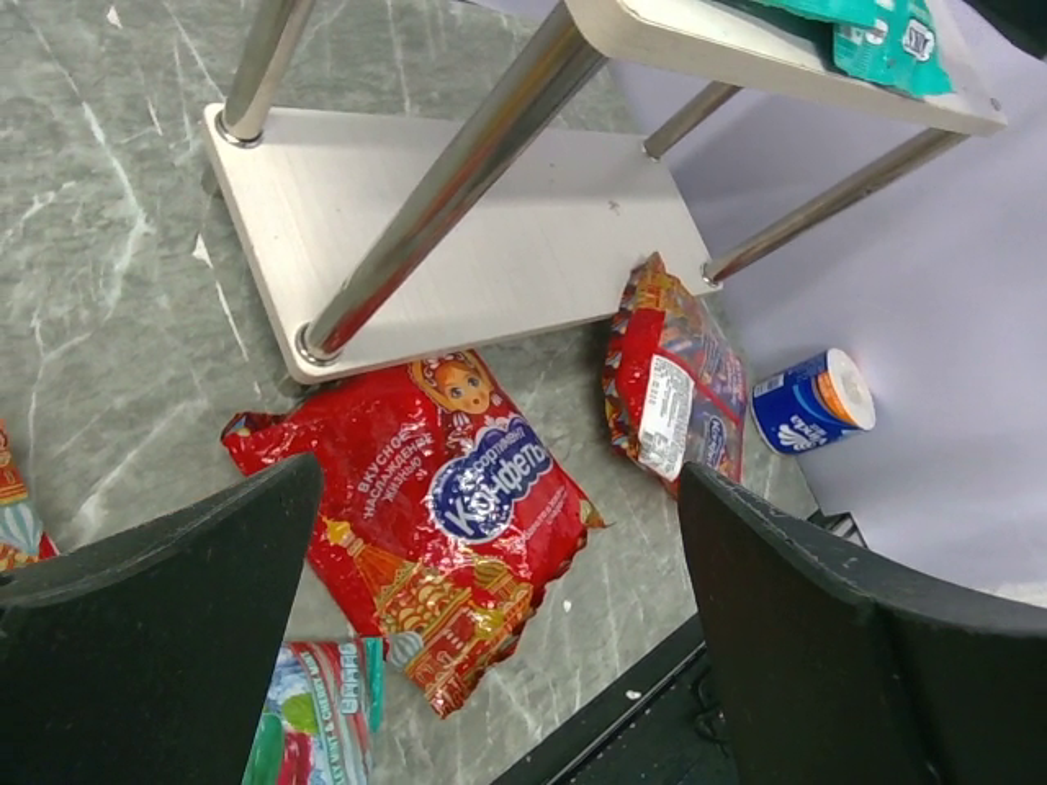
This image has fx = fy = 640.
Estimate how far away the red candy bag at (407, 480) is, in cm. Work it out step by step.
Real size ≈ 20.8 cm
Opposite edges: (335, 386), (521, 629)
Size in the image = sqrt((521 - 335)^2 + (629 - 386)^2) = 306 px
Distance = focal length * real size / size in the image = 640 * 20.8 / 306 = 43.5 cm
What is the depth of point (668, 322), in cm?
58.9
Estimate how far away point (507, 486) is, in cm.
45.4
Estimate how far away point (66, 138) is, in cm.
41.9
